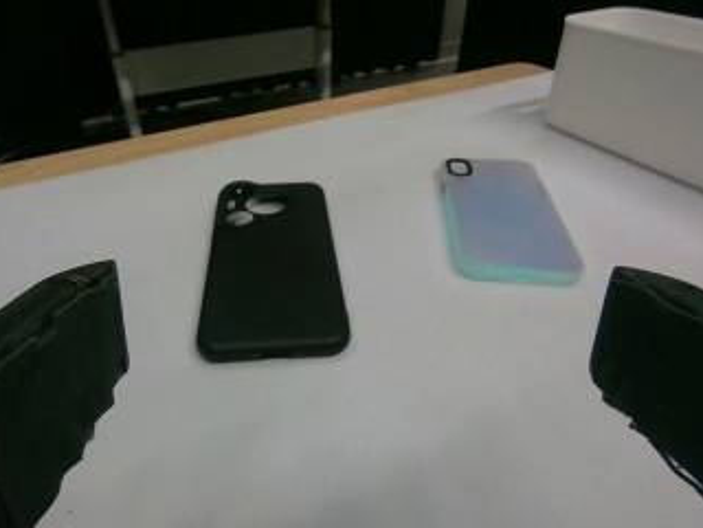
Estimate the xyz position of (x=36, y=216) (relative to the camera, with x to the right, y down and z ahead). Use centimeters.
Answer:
(-22.7, -3.4, 32.5)

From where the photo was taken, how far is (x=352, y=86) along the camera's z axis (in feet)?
7.88

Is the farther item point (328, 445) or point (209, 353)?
point (209, 353)

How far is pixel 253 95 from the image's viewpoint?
2161 millimetres

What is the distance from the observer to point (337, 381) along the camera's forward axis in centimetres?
22.8

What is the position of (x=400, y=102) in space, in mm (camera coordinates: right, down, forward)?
(58, -195, 581)

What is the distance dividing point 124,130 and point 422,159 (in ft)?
5.44

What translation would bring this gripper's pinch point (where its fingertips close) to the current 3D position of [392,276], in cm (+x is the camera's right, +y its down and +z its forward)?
(2.3, 0.0, 17.8)

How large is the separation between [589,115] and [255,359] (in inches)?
14.81

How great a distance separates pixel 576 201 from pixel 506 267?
12.1 cm

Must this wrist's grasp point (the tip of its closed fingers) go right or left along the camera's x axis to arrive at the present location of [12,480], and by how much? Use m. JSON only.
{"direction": "left", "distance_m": 0.043}

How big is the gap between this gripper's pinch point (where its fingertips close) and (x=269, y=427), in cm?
11.8

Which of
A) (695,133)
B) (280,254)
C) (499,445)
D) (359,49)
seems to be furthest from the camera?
(359,49)

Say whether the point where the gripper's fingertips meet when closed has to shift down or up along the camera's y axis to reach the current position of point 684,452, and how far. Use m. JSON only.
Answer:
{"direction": "down", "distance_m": 0.021}

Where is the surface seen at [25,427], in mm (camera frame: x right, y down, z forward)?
(-43, 21, 59)

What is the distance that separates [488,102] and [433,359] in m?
0.38

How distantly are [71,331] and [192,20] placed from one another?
6.116ft

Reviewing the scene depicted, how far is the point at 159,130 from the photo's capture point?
1.93 m

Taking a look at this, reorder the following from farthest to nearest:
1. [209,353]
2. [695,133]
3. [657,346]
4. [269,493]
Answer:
1. [695,133]
2. [209,353]
3. [269,493]
4. [657,346]

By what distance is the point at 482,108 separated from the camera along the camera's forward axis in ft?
1.70

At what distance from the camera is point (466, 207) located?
34.2 cm

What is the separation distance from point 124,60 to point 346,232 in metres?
1.49

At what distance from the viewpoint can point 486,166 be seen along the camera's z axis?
0.40m

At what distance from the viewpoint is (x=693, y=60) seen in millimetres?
360

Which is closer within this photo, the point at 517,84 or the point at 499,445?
the point at 499,445

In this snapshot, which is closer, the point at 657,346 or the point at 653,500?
the point at 657,346

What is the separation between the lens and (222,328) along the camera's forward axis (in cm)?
23.7
